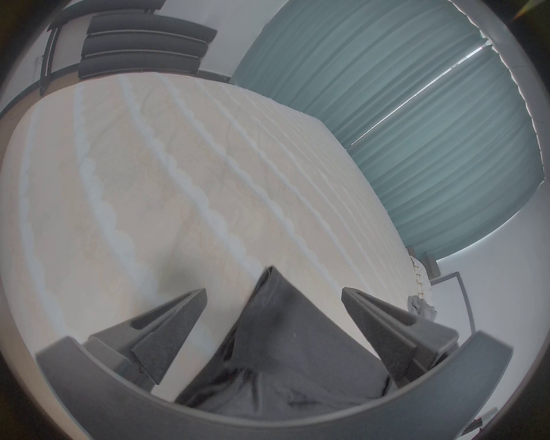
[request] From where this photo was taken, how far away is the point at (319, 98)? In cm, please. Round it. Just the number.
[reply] 121
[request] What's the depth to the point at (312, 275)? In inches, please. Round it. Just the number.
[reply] 8
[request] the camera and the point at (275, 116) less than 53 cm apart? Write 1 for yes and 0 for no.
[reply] 1
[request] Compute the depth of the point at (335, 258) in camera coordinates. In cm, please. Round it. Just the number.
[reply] 24
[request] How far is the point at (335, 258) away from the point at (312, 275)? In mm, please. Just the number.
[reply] 78
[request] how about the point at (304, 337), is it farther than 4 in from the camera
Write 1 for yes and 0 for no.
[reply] 1
